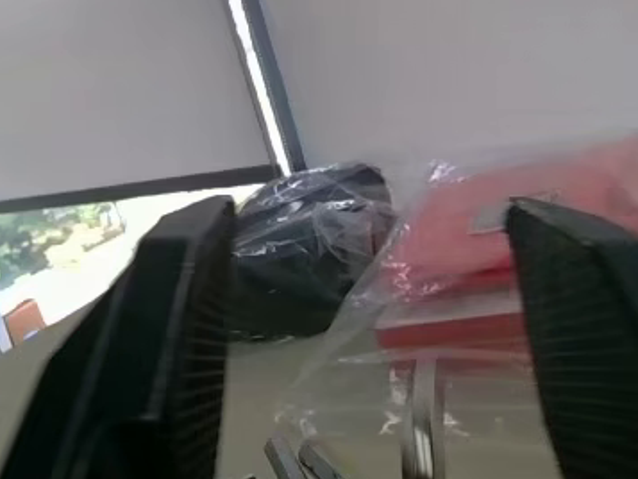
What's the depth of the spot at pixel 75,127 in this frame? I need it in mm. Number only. 1099
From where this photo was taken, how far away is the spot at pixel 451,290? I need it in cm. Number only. 44.8
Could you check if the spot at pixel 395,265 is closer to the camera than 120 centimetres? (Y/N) Y
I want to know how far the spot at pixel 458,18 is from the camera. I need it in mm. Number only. 728
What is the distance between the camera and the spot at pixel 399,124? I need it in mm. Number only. 818
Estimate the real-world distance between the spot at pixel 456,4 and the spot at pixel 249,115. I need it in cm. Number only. 32.5
